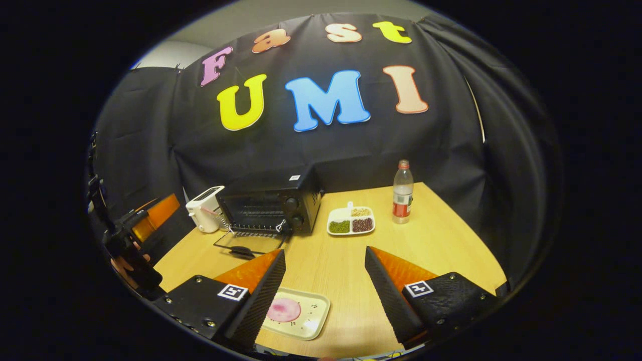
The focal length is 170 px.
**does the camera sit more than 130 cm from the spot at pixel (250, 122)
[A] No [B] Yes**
A

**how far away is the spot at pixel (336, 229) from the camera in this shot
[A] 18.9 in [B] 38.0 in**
A

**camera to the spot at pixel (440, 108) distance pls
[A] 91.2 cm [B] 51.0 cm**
B

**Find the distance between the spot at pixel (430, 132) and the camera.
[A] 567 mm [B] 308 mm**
A

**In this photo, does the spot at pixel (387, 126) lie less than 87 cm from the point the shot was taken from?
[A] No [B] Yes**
B

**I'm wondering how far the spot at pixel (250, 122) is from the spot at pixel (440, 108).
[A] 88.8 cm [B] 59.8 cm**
A

